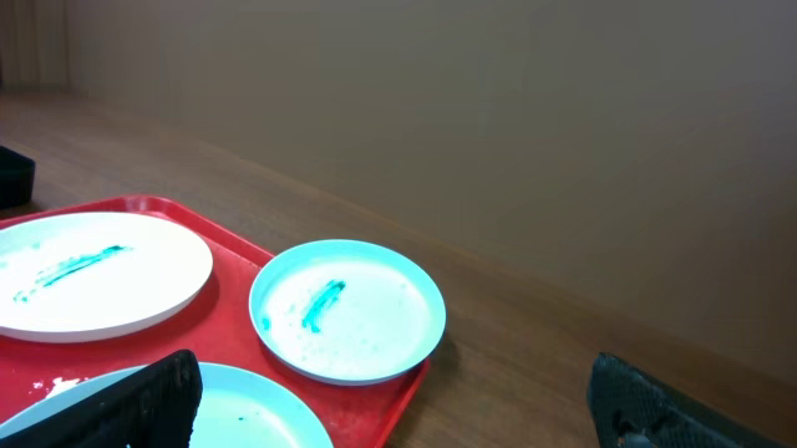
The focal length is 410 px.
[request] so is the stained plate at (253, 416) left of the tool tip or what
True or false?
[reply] True.
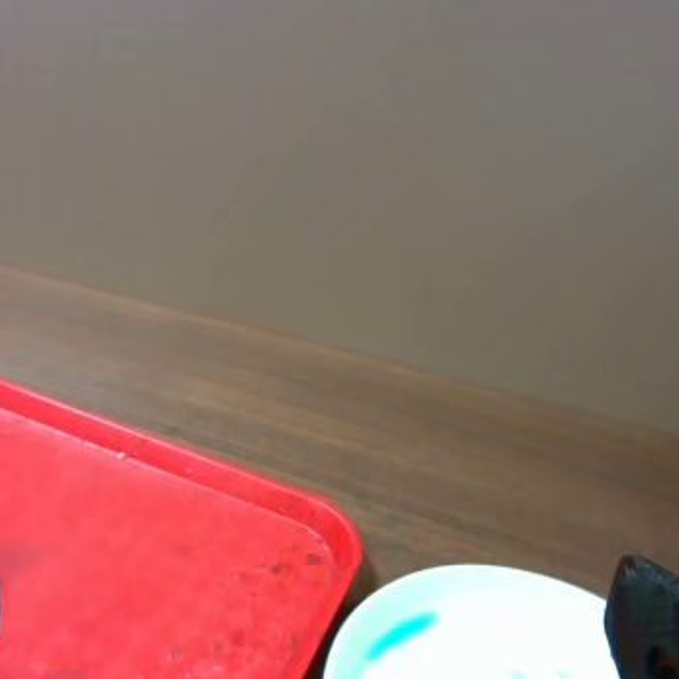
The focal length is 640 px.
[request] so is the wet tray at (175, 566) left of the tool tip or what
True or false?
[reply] True.
